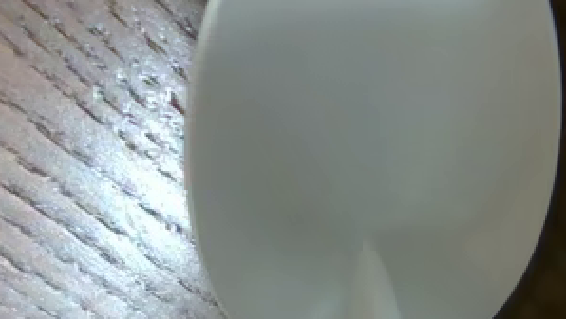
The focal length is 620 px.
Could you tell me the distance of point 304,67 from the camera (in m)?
0.069

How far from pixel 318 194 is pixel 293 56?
1.7cm

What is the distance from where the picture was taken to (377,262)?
0.252ft

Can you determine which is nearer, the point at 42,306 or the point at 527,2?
the point at 527,2

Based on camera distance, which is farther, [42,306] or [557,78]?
[42,306]

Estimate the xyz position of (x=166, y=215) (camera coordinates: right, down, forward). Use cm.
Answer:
(-1.4, 0.7, 8.1)

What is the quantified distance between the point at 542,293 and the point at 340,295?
0.027 metres

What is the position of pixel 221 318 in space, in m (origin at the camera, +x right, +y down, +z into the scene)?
(-0.008, 0.022, 0.086)

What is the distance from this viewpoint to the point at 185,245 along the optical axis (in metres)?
0.082

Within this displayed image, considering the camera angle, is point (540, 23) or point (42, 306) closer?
point (540, 23)

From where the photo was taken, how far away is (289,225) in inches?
3.02

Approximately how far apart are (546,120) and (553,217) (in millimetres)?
14

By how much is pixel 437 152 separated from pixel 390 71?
0.43 inches

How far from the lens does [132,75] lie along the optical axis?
0.243 ft

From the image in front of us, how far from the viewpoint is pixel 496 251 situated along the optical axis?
73 millimetres

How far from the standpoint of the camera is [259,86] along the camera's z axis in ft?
0.233

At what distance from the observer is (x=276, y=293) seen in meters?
0.081

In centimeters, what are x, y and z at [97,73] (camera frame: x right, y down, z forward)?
(-2.0, -0.9, 7.4)

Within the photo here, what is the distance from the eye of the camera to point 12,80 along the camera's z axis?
0.076 metres

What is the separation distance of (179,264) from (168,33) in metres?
0.030

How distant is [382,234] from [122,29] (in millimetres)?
38
